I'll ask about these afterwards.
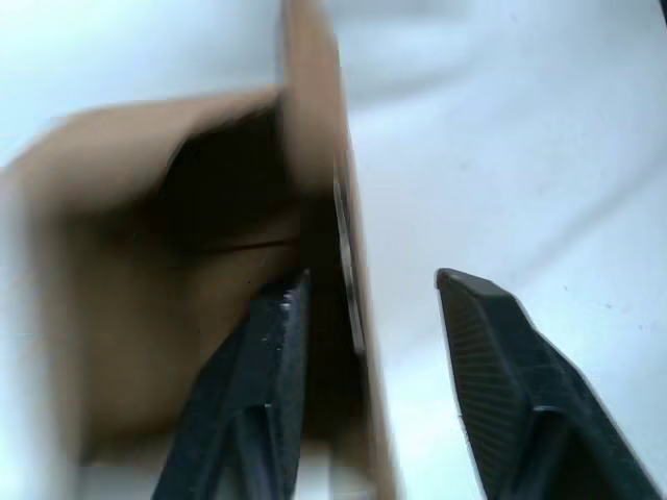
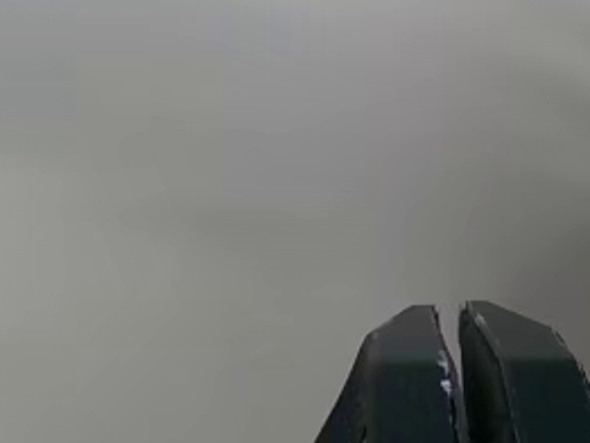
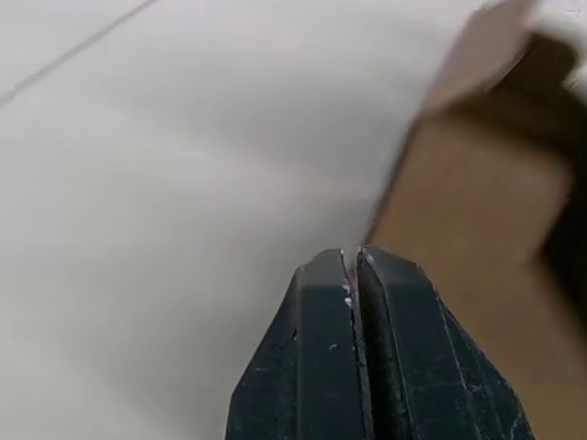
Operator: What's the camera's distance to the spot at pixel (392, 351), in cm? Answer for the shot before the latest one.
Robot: About 7.8cm.
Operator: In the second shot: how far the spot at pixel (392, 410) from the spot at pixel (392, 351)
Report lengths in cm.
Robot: About 0.8cm.
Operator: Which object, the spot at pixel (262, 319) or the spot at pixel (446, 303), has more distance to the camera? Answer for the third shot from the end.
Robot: The spot at pixel (446, 303).
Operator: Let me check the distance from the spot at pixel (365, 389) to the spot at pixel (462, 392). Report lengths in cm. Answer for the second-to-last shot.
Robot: About 1.1cm.
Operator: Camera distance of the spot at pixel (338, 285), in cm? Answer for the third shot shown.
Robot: About 7.6cm.
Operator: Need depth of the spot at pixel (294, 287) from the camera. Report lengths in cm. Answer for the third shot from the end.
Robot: About 7.8cm.
